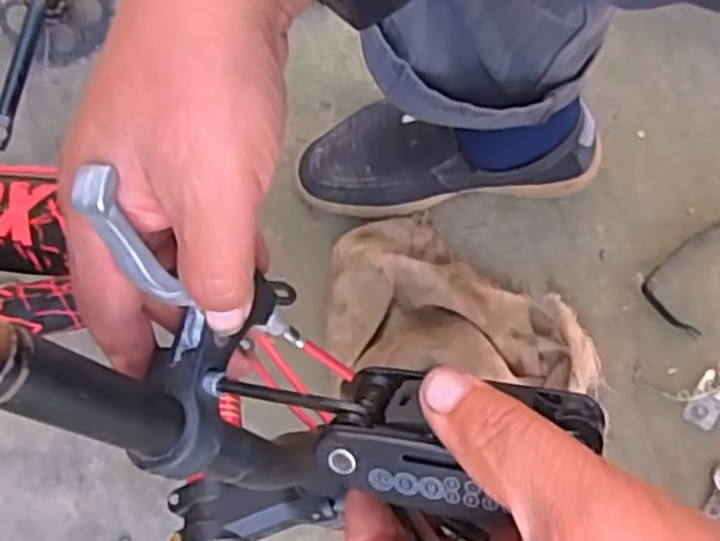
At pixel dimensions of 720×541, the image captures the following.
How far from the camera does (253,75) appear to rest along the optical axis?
0.763ft

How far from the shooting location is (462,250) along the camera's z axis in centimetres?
71.7

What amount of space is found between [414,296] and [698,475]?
287mm

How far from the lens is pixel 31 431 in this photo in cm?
69.7

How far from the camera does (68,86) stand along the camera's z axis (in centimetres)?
76.4

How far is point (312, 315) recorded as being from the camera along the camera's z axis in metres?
0.699

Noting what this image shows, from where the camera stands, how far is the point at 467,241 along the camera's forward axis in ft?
2.354

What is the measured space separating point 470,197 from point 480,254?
5.4 cm

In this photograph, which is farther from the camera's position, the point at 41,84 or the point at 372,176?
the point at 41,84

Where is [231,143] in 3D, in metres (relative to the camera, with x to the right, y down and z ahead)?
(-0.038, -0.037, 0.233)

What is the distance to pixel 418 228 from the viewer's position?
709 mm

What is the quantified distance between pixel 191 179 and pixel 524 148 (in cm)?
46.2

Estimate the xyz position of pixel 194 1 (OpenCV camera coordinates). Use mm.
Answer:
(-47, -76, 224)

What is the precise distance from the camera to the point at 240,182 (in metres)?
0.239

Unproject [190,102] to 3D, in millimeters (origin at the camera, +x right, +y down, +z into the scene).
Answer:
(-48, -48, 225)

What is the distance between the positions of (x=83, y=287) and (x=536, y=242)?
0.520 meters

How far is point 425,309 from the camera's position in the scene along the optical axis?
0.670 metres

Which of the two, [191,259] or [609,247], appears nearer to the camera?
[191,259]

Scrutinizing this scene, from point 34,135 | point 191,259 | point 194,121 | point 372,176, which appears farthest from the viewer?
point 34,135

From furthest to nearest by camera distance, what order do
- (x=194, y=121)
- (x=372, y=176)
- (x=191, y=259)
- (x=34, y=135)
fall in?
1. (x=34, y=135)
2. (x=372, y=176)
3. (x=191, y=259)
4. (x=194, y=121)

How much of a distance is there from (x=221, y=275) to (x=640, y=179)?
1.839 ft

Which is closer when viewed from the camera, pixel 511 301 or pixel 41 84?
pixel 511 301

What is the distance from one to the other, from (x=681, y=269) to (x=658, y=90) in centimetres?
16.8
